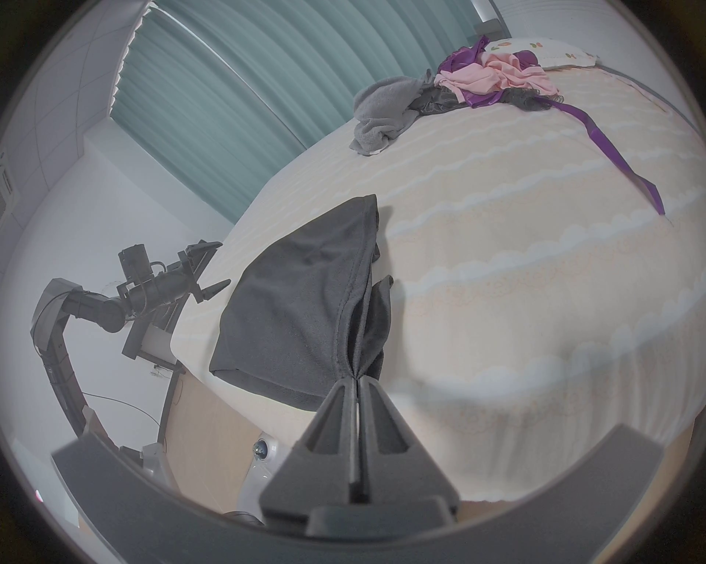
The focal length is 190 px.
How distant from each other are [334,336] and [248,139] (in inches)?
81.90

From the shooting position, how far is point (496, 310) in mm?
100

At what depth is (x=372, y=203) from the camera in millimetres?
201

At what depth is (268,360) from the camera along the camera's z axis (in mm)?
173

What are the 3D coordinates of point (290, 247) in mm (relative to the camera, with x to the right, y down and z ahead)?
(-87, -49, 258)

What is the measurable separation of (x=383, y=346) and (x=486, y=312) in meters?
0.073

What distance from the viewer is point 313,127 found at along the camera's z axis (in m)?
1.282

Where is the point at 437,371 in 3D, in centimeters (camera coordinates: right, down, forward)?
(5.1, 5.4, 10.3)

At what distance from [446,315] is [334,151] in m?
0.674

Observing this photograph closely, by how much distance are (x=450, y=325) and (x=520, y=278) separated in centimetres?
5.7

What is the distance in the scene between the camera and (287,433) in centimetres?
13.9

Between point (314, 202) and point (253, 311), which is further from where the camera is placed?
point (314, 202)

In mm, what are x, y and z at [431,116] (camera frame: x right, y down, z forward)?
(177, -373, 324)

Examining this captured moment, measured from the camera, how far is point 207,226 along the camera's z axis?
80.79 inches

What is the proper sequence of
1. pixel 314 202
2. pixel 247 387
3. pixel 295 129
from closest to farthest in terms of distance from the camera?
pixel 247 387
pixel 314 202
pixel 295 129

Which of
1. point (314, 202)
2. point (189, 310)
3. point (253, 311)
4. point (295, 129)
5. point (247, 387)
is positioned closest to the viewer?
point (247, 387)

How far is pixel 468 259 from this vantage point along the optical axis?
0.423 feet

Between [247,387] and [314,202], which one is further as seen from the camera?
[314,202]

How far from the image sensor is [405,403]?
10.3 centimetres

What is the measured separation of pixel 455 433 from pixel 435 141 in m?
0.362

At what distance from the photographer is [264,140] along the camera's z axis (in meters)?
1.384

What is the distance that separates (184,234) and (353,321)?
2.796 metres
